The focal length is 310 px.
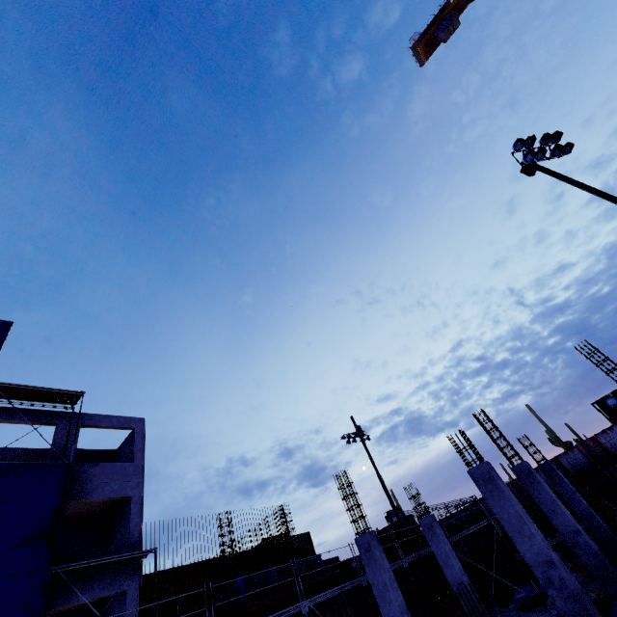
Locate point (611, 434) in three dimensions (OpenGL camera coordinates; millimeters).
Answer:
(29162, -12101, -29672)

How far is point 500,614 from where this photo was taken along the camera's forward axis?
1783cm

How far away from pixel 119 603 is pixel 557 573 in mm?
18618

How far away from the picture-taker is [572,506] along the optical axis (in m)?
14.6

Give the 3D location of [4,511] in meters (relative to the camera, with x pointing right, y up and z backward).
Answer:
(-11.83, -7.89, -12.00)

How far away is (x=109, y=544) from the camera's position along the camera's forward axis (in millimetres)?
17656

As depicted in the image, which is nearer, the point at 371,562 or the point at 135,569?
the point at 371,562

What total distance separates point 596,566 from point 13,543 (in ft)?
68.0

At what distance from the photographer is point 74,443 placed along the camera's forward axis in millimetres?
15195

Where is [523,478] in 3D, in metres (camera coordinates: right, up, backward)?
(8.59, -6.81, -12.35)

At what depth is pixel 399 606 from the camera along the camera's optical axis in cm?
979

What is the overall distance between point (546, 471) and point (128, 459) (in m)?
23.8

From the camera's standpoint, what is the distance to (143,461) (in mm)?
18328

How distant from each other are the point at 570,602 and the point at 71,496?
19480 millimetres

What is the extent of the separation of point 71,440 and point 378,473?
22.4 m

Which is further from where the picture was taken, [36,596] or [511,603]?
[511,603]

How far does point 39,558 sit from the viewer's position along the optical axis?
38.5 feet

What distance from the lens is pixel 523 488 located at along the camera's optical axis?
32938 millimetres

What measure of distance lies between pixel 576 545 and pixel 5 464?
73.2 feet

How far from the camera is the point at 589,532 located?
88.7 feet

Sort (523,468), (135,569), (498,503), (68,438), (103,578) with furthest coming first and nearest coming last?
(68,438) → (135,569) → (103,578) → (523,468) → (498,503)

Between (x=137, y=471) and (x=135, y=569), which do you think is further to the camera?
(x=137, y=471)

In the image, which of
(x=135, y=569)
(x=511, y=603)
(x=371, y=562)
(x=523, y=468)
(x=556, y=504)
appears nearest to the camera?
(x=371, y=562)
